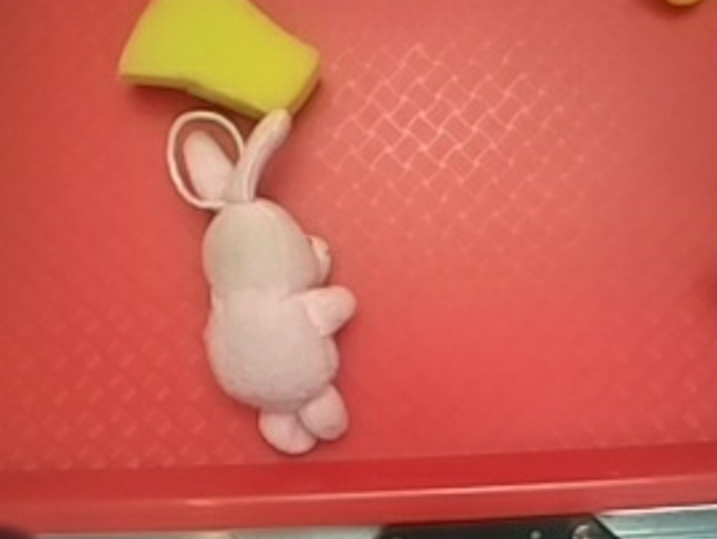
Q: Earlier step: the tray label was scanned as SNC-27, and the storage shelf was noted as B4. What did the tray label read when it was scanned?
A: The tray label read SNC-27.
Q: Give me the range from the camera to the red tray at 417,484. Measure in centimeters.
A: 28.0
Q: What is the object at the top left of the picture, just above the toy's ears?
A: A yellow block that looks like sponge
Q: If you stretched a string from the red tray at 417,484 straight to the larger pink plush bunny at 265,297, how long would it be in centimeters?
A: 7.6
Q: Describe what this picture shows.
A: A pale pink plush bunny with a loop by its ears lies on a red tray with a woven-looking texture, next to a yellow foam-like block.
Q: How far is the yellow sponge wedge at 222,44 from me, looking through this camera in centimeters?
A: 27.9
Q: Need depth of the larger pink plush bunny at 265,297 from the camera. Measure in centimeters.
A: 27.2
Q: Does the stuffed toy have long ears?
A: Yes, the stuffed toy has two long ears.
